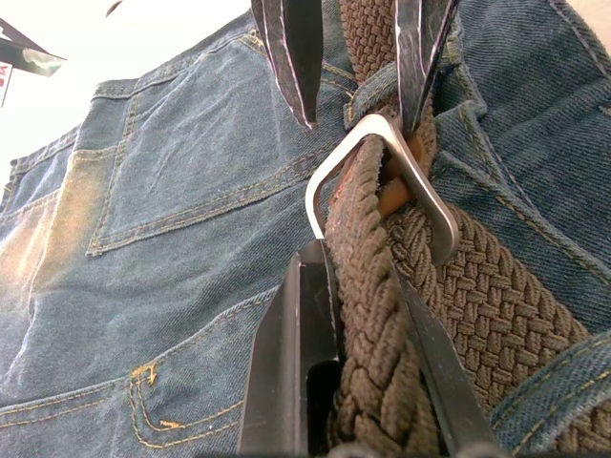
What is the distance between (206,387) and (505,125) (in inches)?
5.83

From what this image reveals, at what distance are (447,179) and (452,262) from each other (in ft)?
0.14

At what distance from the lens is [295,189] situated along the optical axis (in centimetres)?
17.2

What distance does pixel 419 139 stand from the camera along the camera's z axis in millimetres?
107

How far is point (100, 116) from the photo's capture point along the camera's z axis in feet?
1.05

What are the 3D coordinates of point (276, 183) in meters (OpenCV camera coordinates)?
(-0.013, -0.022, 0.181)

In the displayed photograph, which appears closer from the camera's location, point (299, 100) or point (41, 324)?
point (299, 100)

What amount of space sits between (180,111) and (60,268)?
13.5 centimetres

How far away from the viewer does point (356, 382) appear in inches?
2.22

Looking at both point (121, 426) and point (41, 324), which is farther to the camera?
point (41, 324)

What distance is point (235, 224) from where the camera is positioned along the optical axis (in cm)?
18.6

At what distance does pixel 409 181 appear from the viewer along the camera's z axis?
9.7 centimetres

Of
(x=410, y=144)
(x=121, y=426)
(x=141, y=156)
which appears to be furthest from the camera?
(x=141, y=156)

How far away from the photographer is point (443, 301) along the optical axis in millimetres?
92

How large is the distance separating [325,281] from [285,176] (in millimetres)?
114

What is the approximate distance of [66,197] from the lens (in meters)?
0.30

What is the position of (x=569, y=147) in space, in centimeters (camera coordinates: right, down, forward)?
(8.0, -2.5, 11.2)
